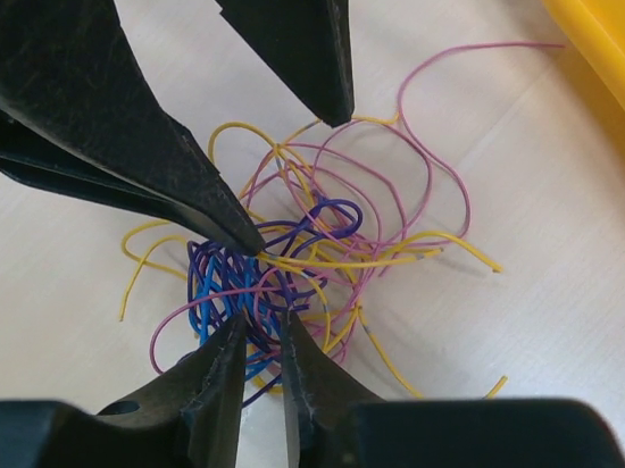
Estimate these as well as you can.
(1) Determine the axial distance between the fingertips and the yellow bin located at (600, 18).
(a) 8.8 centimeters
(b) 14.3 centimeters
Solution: (a) 8.8 centimeters
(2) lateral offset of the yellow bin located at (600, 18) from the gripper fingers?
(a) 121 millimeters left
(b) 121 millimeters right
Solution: (b) 121 millimeters right
